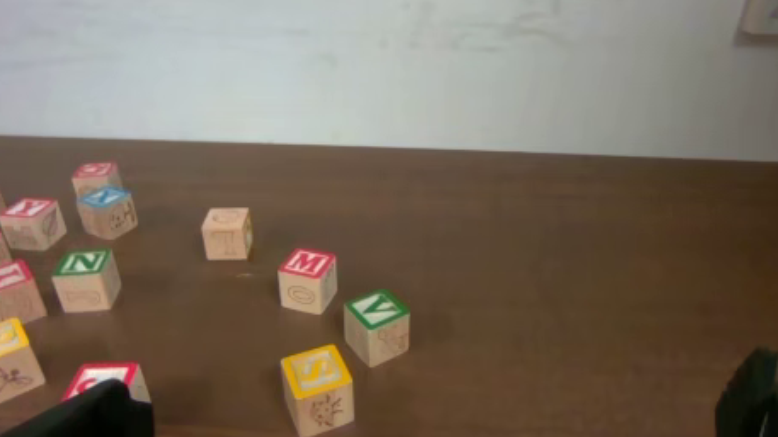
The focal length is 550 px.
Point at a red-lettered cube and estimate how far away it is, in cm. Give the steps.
Pixel: (33, 225)
Edge pixels: (32, 199), (32, 249)
Apparent size = 249 - 199 = 50 px
Real size: about 3.9 cm
Depth = focal length * real size / apparent size = 550 * 3.9 / 50 = 42.9 cm
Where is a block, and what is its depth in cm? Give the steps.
Pixel: (317, 383)
Edge pixels: (306, 353), (331, 428)
Apparent size = sqrt((331 - 306)^2 + (428 - 353)^2) = 79 px
Real size: about 4.2 cm
Depth = focal length * real size / apparent size = 550 * 4.2 / 79 = 29.2 cm
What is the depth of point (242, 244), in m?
0.419
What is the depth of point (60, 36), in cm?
57.3
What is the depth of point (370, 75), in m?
0.587
